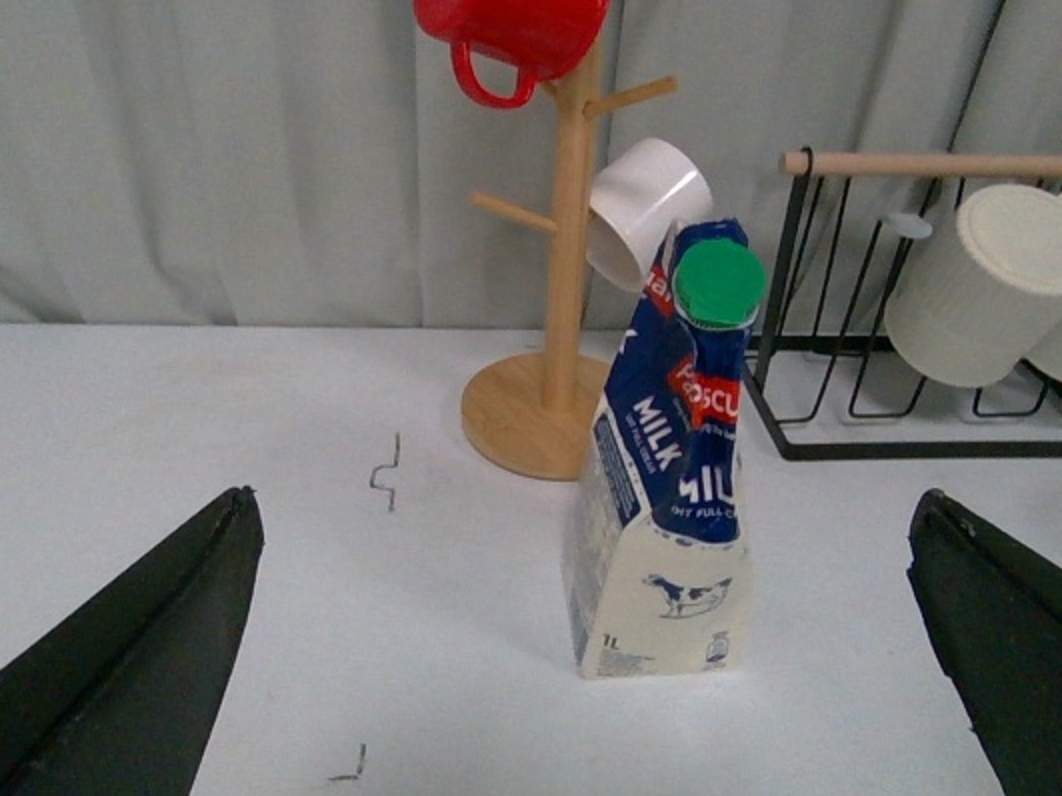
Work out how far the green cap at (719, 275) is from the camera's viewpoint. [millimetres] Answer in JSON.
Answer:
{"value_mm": 280}
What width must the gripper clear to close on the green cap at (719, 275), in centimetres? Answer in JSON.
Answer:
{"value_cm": 3}
